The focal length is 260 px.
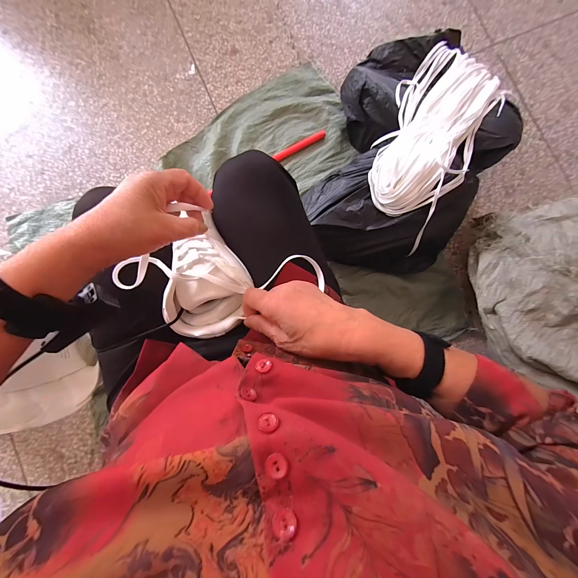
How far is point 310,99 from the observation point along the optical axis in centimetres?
86.1

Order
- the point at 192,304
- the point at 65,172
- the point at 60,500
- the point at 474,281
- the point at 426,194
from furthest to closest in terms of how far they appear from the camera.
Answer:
1. the point at 65,172
2. the point at 474,281
3. the point at 426,194
4. the point at 192,304
5. the point at 60,500

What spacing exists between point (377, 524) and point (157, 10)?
4.588 feet

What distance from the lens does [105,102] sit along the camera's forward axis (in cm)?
87.3

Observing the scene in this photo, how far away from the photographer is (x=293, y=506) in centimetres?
13.9

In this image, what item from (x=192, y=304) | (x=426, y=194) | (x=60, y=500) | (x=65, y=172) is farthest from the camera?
(x=65, y=172)

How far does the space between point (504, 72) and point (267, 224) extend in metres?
1.135

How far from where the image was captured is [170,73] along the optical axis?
2.865 ft

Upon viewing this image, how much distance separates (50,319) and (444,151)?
0.741 metres

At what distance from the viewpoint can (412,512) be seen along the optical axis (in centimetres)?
12.4

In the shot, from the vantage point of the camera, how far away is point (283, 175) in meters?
0.373

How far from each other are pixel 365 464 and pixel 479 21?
1420 millimetres

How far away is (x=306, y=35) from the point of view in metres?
0.898

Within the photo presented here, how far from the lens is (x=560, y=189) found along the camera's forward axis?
867 millimetres

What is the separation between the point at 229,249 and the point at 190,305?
0.099m

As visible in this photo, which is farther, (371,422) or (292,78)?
(292,78)

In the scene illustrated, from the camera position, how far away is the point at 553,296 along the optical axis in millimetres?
556

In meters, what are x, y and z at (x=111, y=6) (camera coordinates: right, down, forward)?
(-0.605, -0.964, 0.902)

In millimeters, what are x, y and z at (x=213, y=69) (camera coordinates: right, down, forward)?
(-251, -732, 881)

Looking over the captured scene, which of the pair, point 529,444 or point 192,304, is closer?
point 529,444

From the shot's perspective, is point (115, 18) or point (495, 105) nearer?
point (495, 105)

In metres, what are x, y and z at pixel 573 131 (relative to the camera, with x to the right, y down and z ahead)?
(0.953, -0.529, 0.887)

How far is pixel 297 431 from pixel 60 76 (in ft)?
4.350
